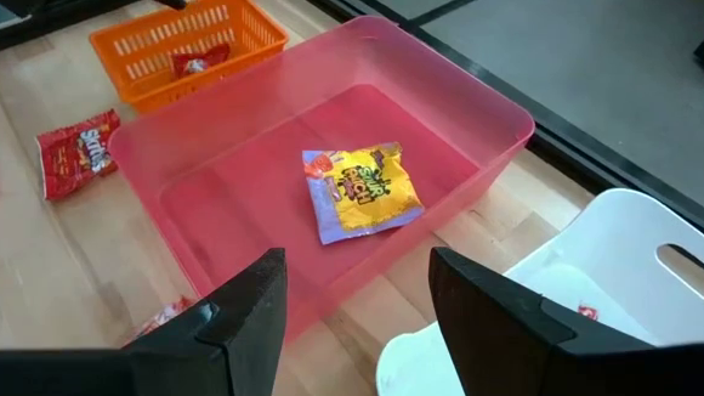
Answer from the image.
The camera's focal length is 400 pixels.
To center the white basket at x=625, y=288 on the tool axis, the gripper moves 0.182 m to the right and 0.088 m down.
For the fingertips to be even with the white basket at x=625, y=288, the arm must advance 0.125 m.
